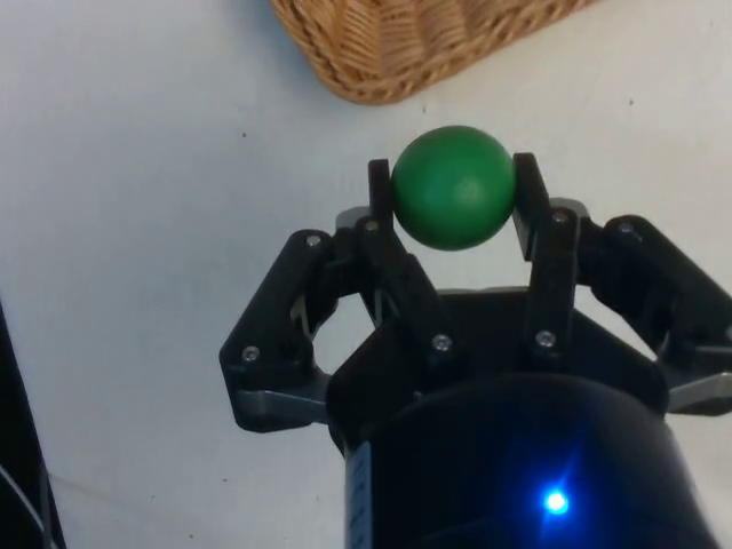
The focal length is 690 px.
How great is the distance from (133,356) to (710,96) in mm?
441

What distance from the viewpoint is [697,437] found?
58.7cm

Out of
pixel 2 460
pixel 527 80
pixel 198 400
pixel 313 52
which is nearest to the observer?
pixel 313 52

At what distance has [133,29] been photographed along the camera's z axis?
0.409 metres

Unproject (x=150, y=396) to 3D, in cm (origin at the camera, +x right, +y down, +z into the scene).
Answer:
(-17.5, 8.8, 56.4)

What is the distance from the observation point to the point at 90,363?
21.48 inches

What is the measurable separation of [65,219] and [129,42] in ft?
0.439

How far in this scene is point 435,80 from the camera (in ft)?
1.189

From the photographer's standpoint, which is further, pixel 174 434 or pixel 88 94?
pixel 174 434

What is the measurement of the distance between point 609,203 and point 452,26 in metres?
0.177

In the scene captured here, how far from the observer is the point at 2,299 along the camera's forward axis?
514 millimetres

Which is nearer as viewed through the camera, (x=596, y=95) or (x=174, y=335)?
(x=596, y=95)

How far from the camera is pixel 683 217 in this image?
474 mm

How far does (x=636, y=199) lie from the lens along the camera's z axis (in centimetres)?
46.6

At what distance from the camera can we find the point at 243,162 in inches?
17.84

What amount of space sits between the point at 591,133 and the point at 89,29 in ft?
1.016

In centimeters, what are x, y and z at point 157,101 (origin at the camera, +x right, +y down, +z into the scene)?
(-13.0, -11.4, 43.2)

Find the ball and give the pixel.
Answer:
[454,187]
